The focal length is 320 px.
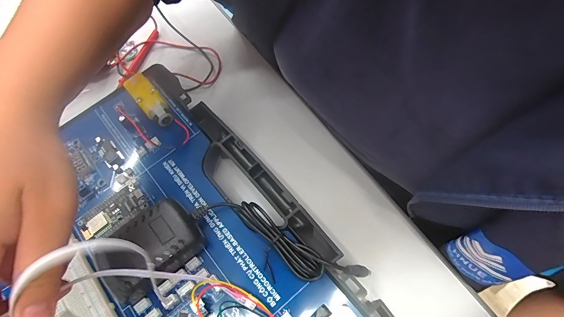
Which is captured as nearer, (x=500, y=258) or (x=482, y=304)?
(x=500, y=258)

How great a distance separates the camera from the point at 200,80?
0.377 metres

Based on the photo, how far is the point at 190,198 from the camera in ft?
0.941

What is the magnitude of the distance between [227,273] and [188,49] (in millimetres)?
284

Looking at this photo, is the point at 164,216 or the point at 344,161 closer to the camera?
the point at 164,216

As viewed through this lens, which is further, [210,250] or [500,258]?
[210,250]

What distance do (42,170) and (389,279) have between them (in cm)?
27.7

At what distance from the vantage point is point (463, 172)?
0.203 m

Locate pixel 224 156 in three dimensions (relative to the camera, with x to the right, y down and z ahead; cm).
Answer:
(-6.2, -0.2, 34.0)

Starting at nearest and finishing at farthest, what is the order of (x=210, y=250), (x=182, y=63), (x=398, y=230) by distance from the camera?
(x=210, y=250) < (x=398, y=230) < (x=182, y=63)

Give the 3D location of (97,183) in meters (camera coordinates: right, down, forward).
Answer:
(-0.177, 0.024, 0.294)

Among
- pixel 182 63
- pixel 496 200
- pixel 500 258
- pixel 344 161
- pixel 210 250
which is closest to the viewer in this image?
pixel 496 200

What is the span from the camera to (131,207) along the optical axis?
0.269 meters

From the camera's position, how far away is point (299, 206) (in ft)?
0.916

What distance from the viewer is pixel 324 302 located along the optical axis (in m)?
0.250

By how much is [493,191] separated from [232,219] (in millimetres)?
190

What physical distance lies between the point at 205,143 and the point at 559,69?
0.839ft

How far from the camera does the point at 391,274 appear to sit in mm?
295

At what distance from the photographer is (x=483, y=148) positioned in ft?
0.629

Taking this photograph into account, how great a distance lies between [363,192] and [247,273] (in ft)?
0.471

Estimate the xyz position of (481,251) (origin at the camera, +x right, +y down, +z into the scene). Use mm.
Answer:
(142, 67, 238)

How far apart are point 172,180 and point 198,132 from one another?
55 mm

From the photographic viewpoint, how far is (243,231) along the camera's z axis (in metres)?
0.275
